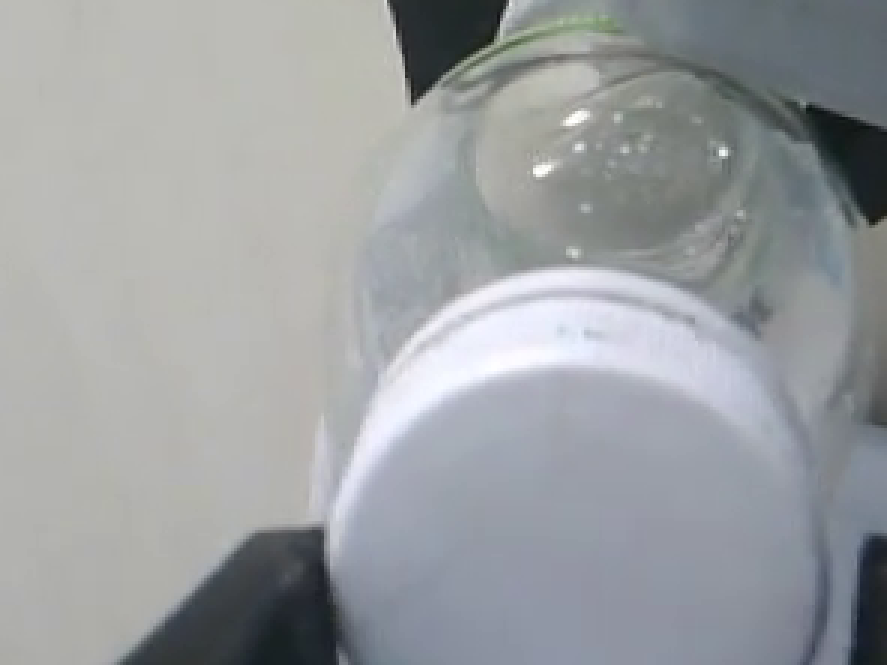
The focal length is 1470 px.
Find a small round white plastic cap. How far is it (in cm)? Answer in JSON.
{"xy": [576, 549], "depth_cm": 10.9}
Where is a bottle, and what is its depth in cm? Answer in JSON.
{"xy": [603, 390], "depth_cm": 10.7}
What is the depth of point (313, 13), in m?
0.369
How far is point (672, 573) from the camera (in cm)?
10.8
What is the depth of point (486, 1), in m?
0.228
